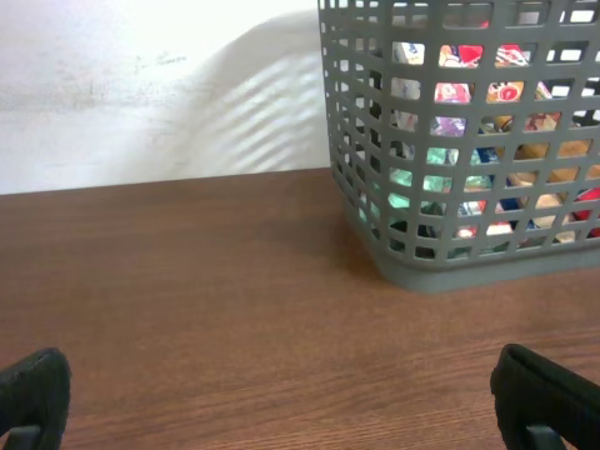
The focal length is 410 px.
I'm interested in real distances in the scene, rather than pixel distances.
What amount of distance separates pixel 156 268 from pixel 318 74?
34.5cm

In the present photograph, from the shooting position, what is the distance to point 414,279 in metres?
0.377

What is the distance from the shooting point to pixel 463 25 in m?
0.244

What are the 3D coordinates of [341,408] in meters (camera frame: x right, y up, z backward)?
(0.029, -0.127, -0.280)

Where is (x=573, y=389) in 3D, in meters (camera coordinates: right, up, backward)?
(0.047, -0.029, -0.070)

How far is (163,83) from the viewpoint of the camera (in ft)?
1.780

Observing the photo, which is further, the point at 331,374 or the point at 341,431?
the point at 331,374

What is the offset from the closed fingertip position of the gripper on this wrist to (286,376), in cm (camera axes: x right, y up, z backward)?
(-0.8, -7.9, -20.7)

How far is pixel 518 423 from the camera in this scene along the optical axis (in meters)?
0.085

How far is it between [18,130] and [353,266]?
1.584 ft

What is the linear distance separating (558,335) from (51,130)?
632 millimetres

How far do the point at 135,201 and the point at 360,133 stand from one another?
339 millimetres

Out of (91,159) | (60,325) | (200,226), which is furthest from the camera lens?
(91,159)

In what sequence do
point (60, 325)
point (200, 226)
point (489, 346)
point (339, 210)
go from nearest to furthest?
point (489, 346)
point (60, 325)
point (200, 226)
point (339, 210)

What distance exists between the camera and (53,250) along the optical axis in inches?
17.76

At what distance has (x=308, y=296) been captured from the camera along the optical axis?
14.98 inches

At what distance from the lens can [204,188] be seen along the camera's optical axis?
23.12 inches

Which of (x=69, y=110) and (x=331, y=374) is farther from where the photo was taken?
(x=69, y=110)

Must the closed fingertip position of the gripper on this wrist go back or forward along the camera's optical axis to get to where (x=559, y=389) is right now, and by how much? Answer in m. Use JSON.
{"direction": "back", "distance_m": 0.023}

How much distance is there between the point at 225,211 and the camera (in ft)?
1.715

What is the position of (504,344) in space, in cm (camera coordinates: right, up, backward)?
(16.5, -9.7, -32.7)

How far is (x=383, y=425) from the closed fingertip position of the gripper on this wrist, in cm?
20.7

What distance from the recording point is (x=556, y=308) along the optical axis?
365 millimetres

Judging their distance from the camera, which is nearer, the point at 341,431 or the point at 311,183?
the point at 341,431

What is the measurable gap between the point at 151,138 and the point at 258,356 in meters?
0.386

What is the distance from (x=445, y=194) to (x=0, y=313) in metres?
0.400

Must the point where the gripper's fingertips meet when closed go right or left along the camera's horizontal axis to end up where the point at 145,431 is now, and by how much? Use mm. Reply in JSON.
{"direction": "left", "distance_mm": 100}
